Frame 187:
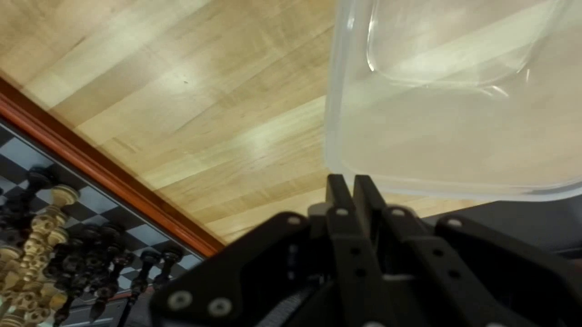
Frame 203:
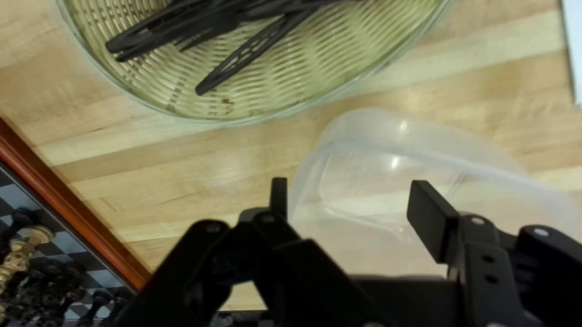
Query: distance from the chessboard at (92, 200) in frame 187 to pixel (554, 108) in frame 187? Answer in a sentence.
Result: The Euclidean distance from the chessboard at (92, 200) in frame 187 to pixel (554, 108) in frame 187 measures 46.0 centimetres.
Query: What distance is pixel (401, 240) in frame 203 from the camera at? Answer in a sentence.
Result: Relative to the camera, pixel (401, 240) in frame 203 sits at a depth of 35.9 centimetres.
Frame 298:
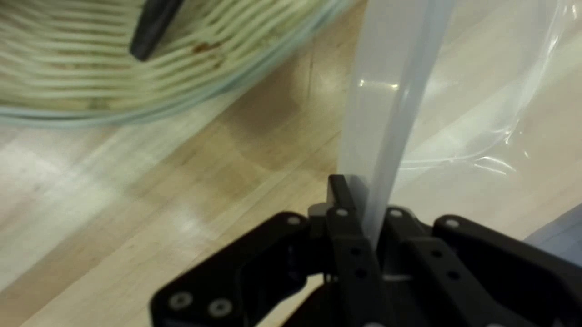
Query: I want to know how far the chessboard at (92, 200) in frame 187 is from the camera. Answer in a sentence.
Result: The distance from the camera to the chessboard at (92, 200) in frame 187 is 37.5 centimetres.
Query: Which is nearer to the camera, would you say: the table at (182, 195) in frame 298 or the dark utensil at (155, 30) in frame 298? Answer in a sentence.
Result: When the table at (182, 195) in frame 298 and the dark utensil at (155, 30) in frame 298 are compared by distance to the camera, the closer is the dark utensil.
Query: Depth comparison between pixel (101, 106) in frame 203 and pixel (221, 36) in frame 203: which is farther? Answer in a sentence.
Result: Of pixel (101, 106) in frame 203 and pixel (221, 36) in frame 203, the one farther from the camera is pixel (101, 106) in frame 203.
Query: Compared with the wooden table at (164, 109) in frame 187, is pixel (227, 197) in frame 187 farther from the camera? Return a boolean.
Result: True
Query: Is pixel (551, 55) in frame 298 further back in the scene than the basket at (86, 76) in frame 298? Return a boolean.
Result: True
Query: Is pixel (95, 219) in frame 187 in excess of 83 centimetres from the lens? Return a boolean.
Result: False
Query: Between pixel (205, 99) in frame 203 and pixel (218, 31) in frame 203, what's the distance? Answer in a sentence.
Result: Measured point to point, pixel (205, 99) in frame 203 and pixel (218, 31) in frame 203 are 4.7 centimetres apart.
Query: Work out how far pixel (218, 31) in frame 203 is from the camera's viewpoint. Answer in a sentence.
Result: The camera's distance to pixel (218, 31) in frame 203 comes out to 22.9 centimetres.
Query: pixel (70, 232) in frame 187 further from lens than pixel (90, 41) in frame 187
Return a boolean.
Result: True
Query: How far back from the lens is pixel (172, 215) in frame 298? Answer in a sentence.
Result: The distance between the lens and pixel (172, 215) in frame 298 is 19.8 centimetres.
